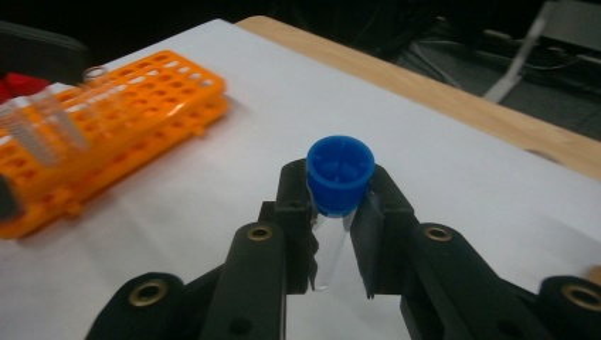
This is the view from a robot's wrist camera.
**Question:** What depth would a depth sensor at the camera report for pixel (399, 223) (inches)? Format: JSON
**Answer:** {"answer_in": 2.9}

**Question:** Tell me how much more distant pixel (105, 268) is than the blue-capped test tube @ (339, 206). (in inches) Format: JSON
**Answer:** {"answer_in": 6.3}

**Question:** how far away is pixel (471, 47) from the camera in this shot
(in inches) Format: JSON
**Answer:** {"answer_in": 59.1}

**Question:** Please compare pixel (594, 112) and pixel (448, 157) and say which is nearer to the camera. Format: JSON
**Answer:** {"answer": "pixel (448, 157)"}

